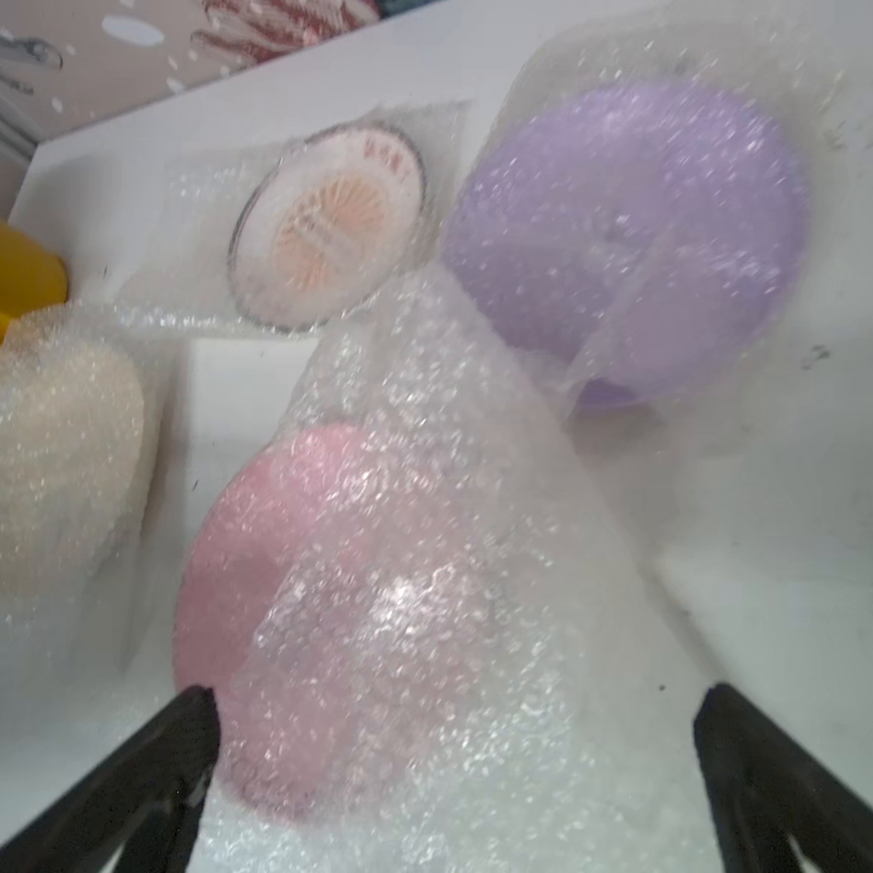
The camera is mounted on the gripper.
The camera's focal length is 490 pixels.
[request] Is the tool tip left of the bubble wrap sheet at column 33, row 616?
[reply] No
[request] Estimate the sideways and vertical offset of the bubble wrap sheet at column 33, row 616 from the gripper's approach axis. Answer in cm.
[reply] left: 29.8 and down: 17.1
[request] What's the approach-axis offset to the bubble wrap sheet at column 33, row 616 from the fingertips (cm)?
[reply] 18.6
